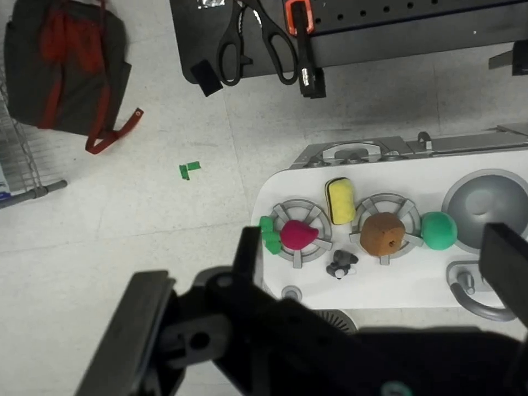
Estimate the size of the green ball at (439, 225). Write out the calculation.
True span ≈ 6.9 cm
Edges: (439, 212), (439, 249)
Span in pixels = 249 − 212 = 37 px
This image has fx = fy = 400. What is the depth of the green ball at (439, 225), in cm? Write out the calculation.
Distance from the camera = focal length × true span / span in pixels = 400 × 6.9 / 37 = 74.6 cm
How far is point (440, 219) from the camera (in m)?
0.73
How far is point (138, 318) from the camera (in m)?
0.10
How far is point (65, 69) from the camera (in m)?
1.16
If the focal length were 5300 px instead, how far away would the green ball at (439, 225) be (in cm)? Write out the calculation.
Distance from the camera = focal length × true span / span in pixels = 5300 × 6.9 / 37 = 988.4 cm
